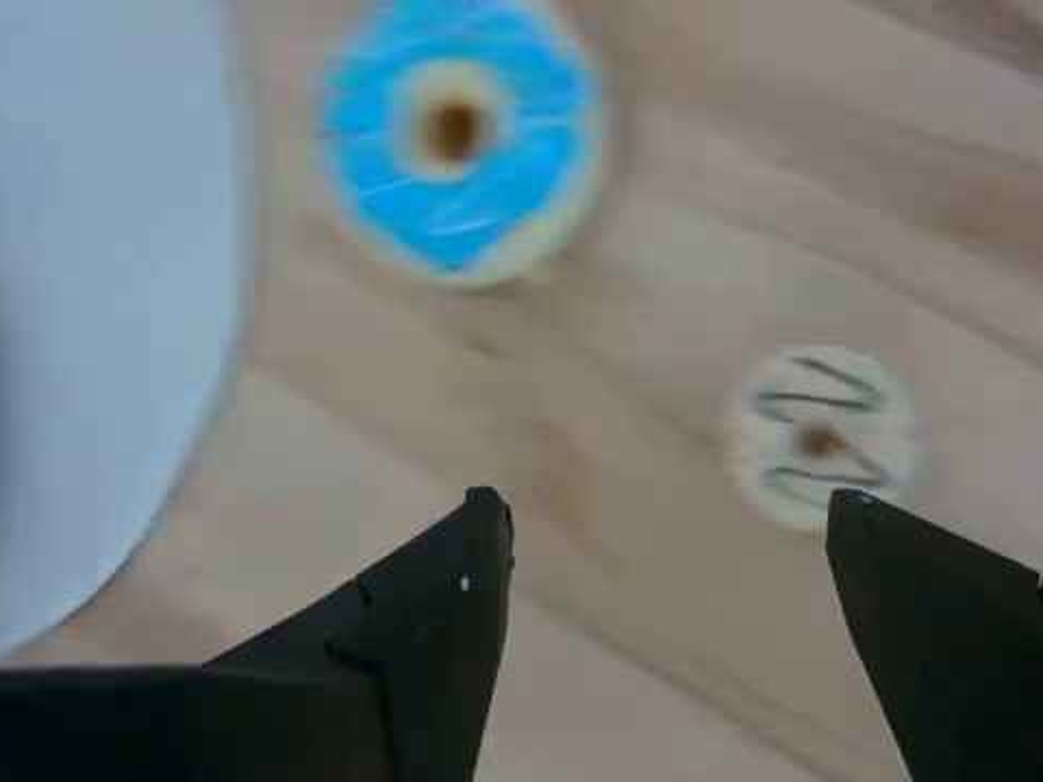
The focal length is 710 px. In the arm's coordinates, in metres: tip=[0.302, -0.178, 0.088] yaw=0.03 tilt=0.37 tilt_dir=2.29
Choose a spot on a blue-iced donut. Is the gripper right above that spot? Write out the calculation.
Blue-iced donut: pixel (468, 218)
Spot straight below the gripper: (723, 437)
Error right in the picture ~ -0.064 m
Error up in the picture ~ 0.060 m
Picture right, in the arm's axes = (cos(yaw), sin(yaw)) = (cos(0.03), sin(0.03)) = (1.000, 0.030)
Picture up, in the arm's axes = (-sin(yaw), cos(yaw)) = (-0.030, 1.000)
Move = error right * picture right + error up * picture up = -0.064 * (1.000, 0.030) + 0.060 * (-0.030, 1.000) = (-0.066, 0.058) m
New position = tip + move = (0.302, -0.178) + (-0.066, 0.058) = (0.236, -0.120) m
Length of the move = sqrt((-0.066)**2 + 0.058**2) = 0.088 m
Lined up (within 0.02 m)? 0.088 >= 0.02, so no
